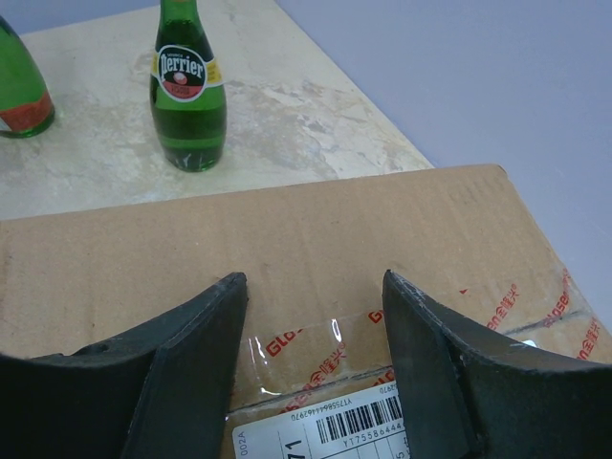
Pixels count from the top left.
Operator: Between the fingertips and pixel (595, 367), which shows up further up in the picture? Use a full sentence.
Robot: The fingertips are further up in the picture.
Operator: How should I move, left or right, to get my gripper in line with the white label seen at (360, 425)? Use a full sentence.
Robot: The white label seen at (360, 425) lies to the gripper's right.
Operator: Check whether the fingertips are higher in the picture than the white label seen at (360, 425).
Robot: Yes.
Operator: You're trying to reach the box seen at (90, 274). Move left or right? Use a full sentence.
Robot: Compared with the jaws, the box is off to the left.
